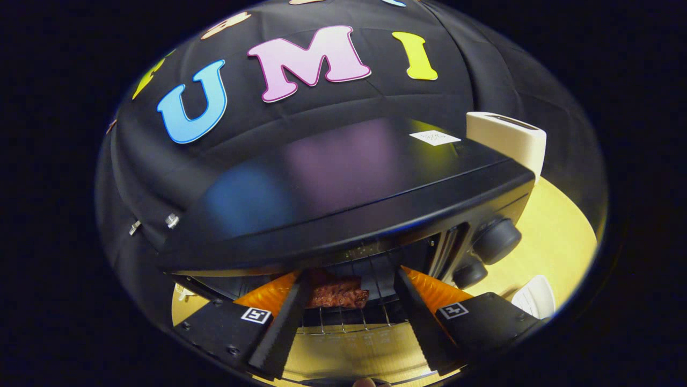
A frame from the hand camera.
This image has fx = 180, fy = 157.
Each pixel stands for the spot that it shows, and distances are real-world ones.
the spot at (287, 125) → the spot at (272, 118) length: 5.7 cm
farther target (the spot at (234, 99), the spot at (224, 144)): The spot at (224, 144)
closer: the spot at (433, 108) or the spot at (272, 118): The spot at (272, 118)
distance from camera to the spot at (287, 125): 47.4 cm
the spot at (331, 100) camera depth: 45.6 cm
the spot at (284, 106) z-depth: 43.8 cm
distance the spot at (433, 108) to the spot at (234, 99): 70.5 cm
